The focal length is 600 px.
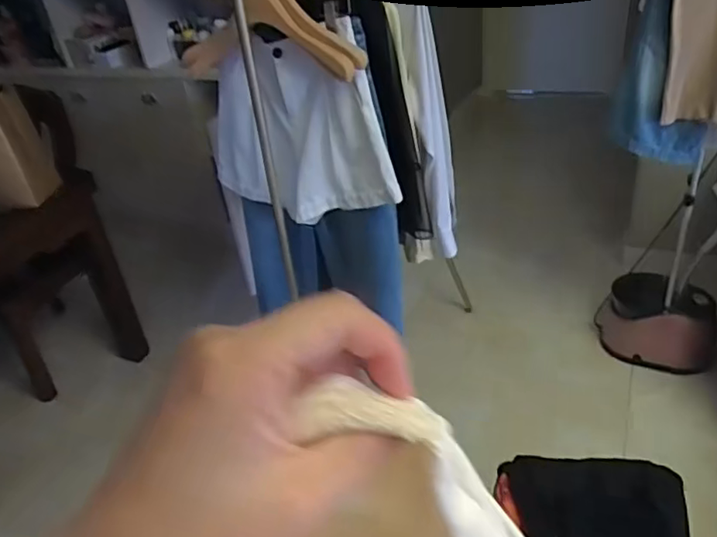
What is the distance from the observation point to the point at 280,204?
50.88 inches

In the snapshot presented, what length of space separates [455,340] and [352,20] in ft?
5.345

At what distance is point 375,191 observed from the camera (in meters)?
1.263

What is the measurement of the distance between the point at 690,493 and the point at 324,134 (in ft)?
4.276

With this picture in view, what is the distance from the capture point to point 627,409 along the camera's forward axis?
179.2 centimetres

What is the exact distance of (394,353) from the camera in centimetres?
19.4

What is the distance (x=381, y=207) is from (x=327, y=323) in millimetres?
1133

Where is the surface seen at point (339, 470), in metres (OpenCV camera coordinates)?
(-0.006, 0.062, 0.184)

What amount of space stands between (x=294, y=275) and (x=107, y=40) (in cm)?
158.2

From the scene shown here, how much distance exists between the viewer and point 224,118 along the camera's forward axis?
4.312 feet

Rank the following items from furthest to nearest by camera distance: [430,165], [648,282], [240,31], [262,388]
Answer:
[648,282]
[430,165]
[240,31]
[262,388]

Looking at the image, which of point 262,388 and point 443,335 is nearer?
point 262,388

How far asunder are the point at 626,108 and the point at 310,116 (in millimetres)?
782

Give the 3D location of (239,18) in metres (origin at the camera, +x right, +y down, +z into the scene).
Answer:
(-0.212, -0.447, 1.068)

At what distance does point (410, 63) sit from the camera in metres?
1.248

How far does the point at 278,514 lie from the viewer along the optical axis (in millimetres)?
172

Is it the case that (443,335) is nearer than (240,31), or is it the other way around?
(240,31)

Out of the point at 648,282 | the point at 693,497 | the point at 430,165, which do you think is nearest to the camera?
the point at 430,165

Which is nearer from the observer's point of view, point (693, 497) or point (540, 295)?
point (693, 497)

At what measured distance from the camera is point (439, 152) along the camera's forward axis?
133.9cm

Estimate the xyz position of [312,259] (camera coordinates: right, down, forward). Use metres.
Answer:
(-0.113, -0.022, 1.464)

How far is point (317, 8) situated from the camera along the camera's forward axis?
1.106 meters

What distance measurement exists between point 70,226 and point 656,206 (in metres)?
1.926
